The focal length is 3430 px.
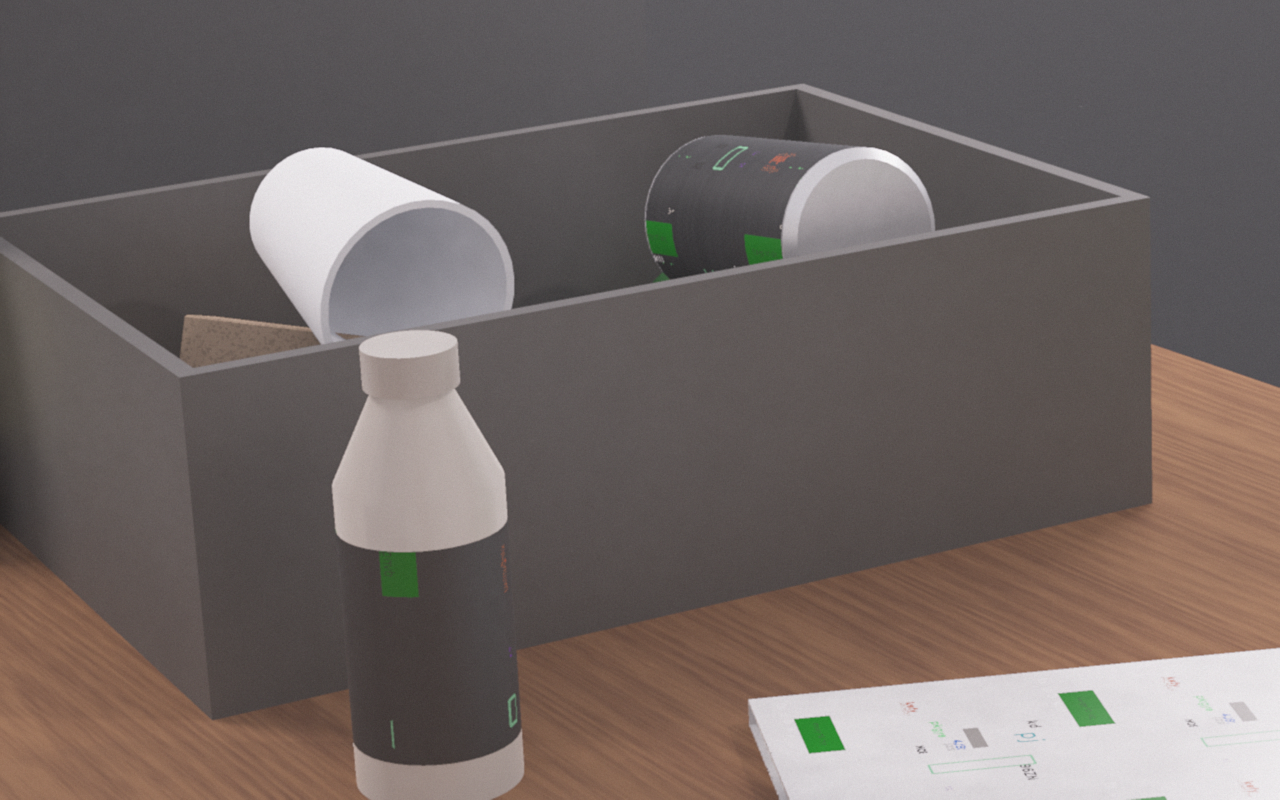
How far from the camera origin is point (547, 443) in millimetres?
1178

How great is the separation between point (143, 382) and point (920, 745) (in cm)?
28.8

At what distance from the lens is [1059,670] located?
1.12 metres

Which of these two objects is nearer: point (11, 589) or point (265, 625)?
point (265, 625)

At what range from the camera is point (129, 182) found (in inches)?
68.01

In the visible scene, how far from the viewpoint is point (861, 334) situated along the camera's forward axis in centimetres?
122.6

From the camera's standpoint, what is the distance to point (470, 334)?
3.787 feet

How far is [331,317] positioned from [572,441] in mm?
147

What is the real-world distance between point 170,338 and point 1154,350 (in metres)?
0.43

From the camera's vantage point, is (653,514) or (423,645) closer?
(423,645)

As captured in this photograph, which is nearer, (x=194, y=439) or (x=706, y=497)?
(x=194, y=439)

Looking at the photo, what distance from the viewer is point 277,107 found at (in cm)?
176.0

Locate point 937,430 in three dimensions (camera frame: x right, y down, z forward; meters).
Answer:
(0.109, 0.011, 1.251)

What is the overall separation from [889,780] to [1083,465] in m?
0.27

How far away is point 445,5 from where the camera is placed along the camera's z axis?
1.80m

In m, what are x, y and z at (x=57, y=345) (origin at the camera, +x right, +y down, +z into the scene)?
(-0.210, -0.020, 1.233)

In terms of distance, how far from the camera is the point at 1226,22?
590.4 centimetres

